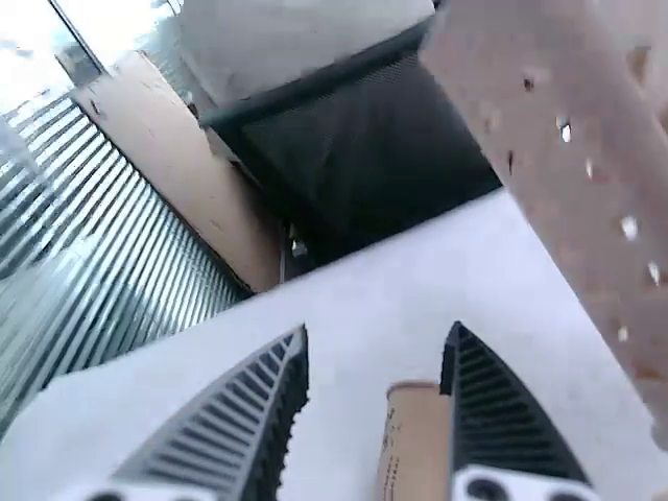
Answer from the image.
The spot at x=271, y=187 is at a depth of 0.782 meters.
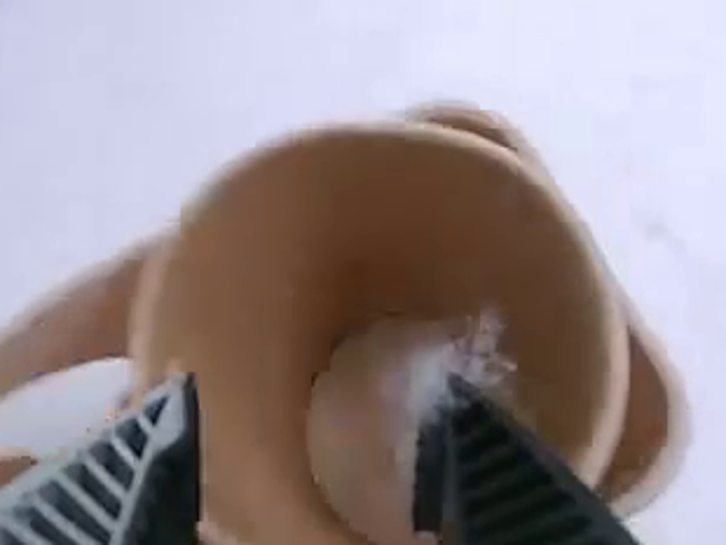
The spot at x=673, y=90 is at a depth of 0.354 meters.
